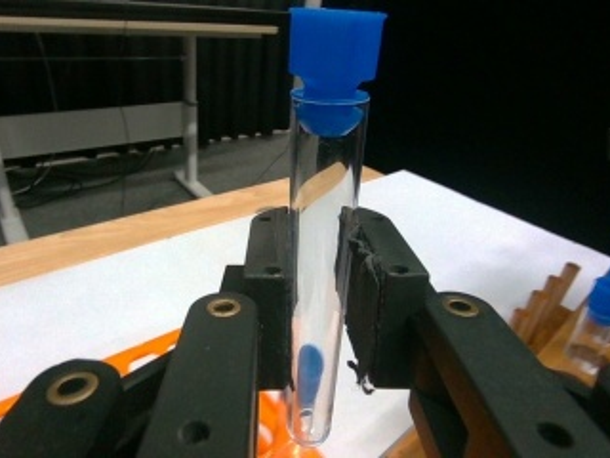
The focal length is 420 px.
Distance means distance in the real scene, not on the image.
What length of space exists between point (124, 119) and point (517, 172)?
1.419 meters

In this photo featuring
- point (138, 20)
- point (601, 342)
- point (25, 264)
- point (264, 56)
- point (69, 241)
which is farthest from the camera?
point (264, 56)

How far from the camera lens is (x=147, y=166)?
2.094m

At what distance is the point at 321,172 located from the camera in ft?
0.225

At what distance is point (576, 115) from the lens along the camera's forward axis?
0.862m

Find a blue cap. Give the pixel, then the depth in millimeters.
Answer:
(334,50), 59 millimeters

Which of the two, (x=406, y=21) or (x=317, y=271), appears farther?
(x=406, y=21)

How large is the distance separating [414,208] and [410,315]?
1.606 feet

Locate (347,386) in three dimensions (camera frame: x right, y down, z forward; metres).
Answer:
(0.029, 0.107, 0.284)

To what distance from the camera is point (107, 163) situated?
2059 mm

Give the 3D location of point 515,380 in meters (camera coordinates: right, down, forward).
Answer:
(0.028, 0.020, 0.057)

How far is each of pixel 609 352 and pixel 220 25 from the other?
4.053 feet

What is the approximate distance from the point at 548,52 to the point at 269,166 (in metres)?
1.573

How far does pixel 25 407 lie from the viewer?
0.052m

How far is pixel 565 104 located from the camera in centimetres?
87.4

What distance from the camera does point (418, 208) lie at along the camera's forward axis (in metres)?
0.550

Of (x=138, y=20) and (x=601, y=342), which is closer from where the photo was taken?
(x=601, y=342)

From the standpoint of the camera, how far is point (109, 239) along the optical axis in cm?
43.4
